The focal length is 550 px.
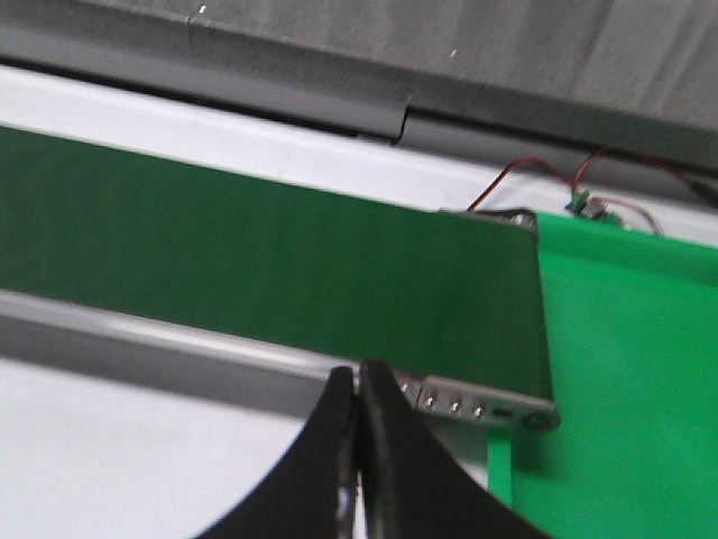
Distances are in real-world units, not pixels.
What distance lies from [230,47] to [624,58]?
409 mm

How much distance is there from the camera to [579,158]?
22.61 inches

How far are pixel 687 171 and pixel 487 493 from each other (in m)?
0.604

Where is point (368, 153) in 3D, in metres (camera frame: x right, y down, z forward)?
(0.014, -0.110, 0.587)

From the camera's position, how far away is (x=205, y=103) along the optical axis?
0.608 meters

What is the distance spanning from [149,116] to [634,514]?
55.0 centimetres

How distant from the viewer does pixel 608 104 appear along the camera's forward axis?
521 millimetres

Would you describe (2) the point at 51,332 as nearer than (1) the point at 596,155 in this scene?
Yes

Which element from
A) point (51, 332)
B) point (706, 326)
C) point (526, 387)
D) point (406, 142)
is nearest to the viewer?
point (526, 387)

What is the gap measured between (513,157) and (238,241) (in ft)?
1.109

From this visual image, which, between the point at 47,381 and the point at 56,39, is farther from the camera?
the point at 56,39

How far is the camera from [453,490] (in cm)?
7.0

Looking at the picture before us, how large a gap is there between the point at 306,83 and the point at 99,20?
20.9 cm

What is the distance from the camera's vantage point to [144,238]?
0.367 meters

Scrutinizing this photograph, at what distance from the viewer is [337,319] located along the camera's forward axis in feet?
1.115

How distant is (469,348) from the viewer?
33.5 cm

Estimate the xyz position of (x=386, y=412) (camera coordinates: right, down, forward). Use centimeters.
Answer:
(0.5, 2.5, 9.0)

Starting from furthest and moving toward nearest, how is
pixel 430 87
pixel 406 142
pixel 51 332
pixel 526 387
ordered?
pixel 406 142
pixel 430 87
pixel 51 332
pixel 526 387

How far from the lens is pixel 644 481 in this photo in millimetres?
357

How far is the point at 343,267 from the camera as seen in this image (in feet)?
1.219

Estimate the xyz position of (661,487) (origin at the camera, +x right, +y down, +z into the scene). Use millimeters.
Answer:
(195, 147, 355)

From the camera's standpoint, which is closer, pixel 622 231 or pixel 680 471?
pixel 680 471

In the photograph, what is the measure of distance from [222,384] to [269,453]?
0.052m
